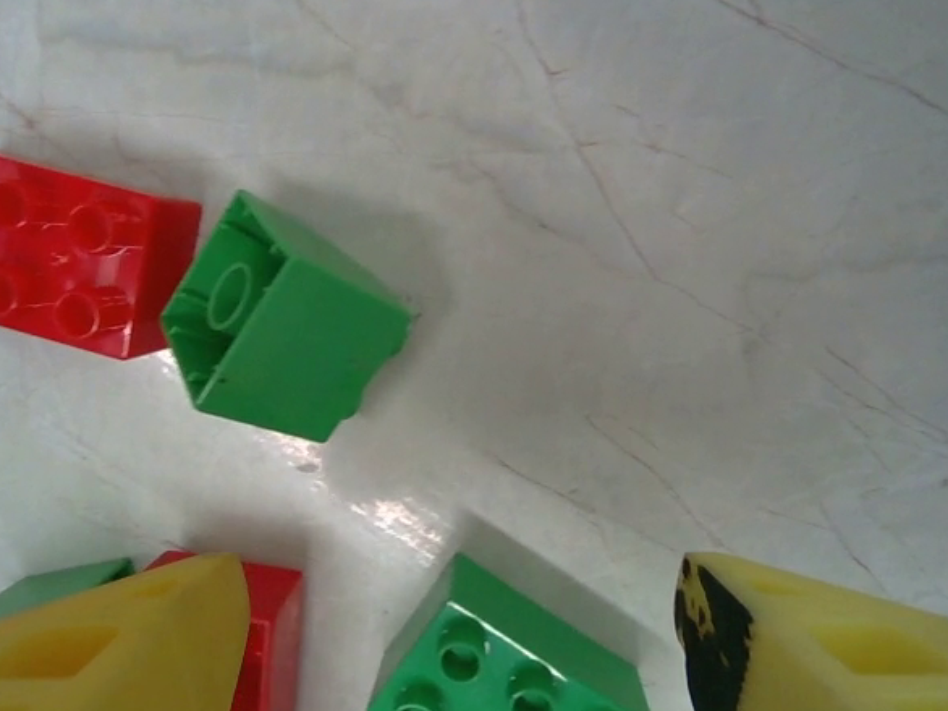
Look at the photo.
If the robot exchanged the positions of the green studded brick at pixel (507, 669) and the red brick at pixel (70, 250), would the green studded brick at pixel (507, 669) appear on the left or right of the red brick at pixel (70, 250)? left
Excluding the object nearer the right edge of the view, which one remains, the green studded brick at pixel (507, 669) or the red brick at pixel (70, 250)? the red brick
